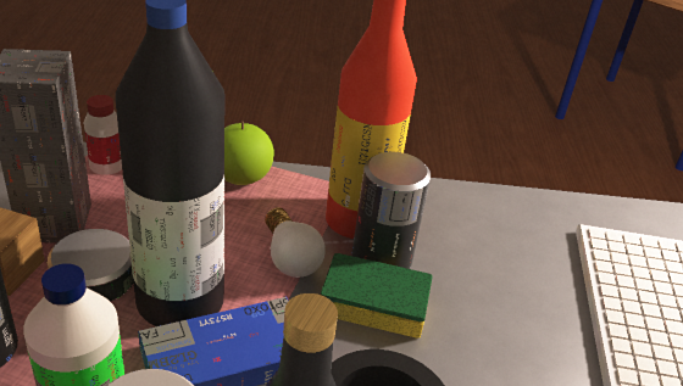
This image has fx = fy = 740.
**Give me the depth of the box @ (220, 347).**
64.8 cm

**Determine whether the point at (66, 352) is positioned farther from the camera than the point at (15, 357). True or false?**
False

**Tell which is farther away: the point at (204, 43) or the point at (32, 296).**
The point at (204, 43)

**distance from the point at (316, 241) to the box @ (220, 347)?**
15.4 cm

